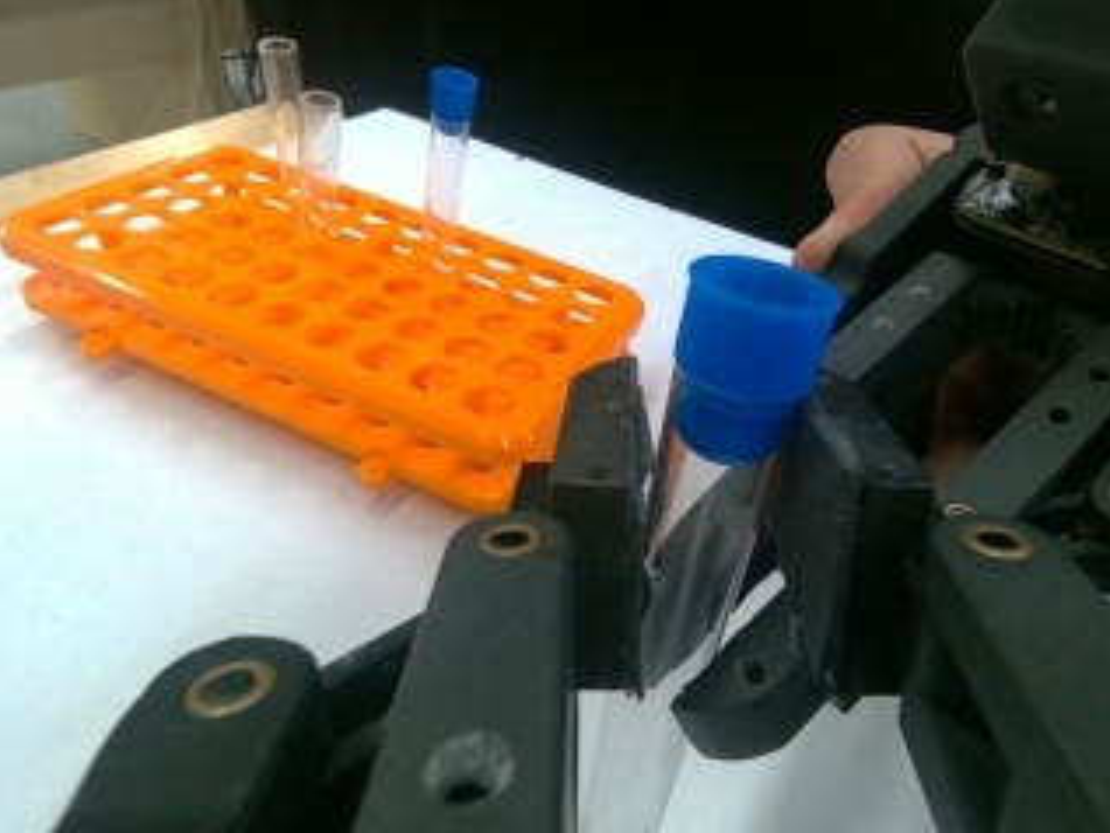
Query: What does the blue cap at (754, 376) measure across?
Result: 1.5 cm
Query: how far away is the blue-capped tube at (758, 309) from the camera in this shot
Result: 8.0 cm
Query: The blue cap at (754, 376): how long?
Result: 2.3 cm
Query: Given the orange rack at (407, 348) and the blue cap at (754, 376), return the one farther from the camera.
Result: The orange rack
